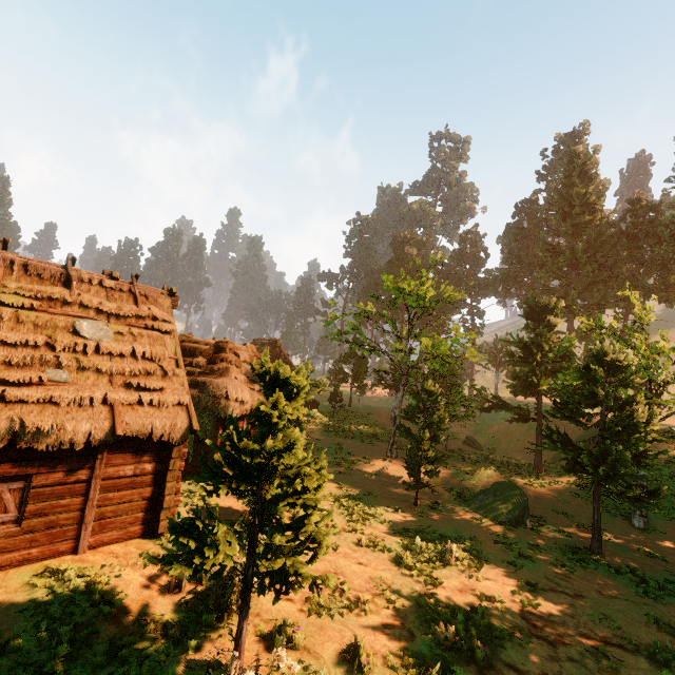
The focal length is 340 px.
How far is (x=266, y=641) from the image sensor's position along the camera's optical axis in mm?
7480

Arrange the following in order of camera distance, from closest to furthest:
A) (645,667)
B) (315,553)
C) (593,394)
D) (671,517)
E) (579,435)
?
(315,553)
(645,667)
(593,394)
(671,517)
(579,435)

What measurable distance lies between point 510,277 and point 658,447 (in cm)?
3175

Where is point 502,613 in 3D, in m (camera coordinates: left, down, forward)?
(-4.66, 7.78, 9.52)

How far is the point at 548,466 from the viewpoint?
1083 inches

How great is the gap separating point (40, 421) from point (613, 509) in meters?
26.1

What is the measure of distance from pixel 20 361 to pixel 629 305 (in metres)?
51.4

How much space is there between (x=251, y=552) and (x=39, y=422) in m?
5.97

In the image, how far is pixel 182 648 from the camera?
7.02 m

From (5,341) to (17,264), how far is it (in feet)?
9.84

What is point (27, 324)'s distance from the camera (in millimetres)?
9398

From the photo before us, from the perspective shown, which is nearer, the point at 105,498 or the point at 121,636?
the point at 121,636

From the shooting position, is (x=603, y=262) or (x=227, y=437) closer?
(x=227, y=437)

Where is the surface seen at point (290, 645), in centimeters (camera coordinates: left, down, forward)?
(103, 677, 741)

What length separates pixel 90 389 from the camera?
927cm

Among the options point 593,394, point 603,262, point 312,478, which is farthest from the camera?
point 603,262

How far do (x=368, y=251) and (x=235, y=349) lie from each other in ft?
185

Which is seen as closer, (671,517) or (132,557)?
(132,557)

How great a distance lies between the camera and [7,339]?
8812 mm

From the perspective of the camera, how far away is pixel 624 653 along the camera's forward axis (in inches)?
337

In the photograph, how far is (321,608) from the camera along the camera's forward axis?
346 inches

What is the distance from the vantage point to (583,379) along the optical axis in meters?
14.5

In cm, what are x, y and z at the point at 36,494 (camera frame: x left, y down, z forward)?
(744, 387, 834)
